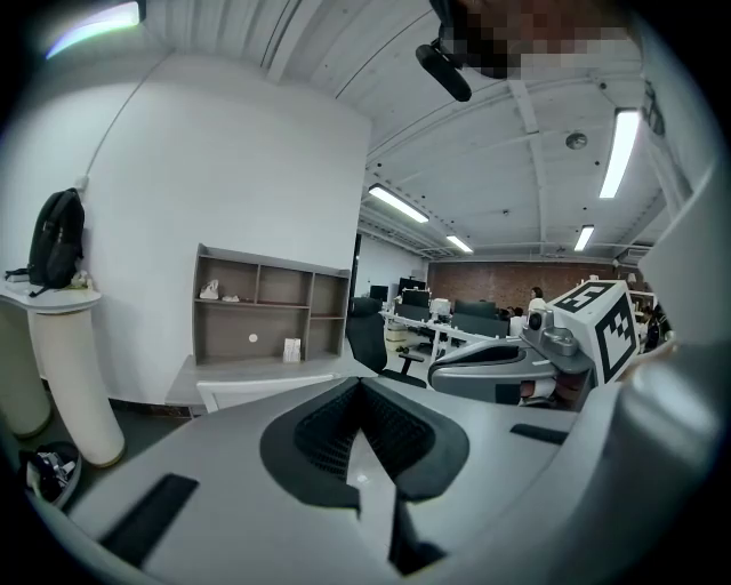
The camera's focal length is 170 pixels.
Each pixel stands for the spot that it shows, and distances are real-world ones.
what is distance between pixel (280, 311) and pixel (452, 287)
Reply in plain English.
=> About 554.8 centimeters apart.
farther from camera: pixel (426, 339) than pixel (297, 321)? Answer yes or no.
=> yes
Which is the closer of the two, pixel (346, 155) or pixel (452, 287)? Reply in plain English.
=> Pixel (346, 155) is closer to the camera.
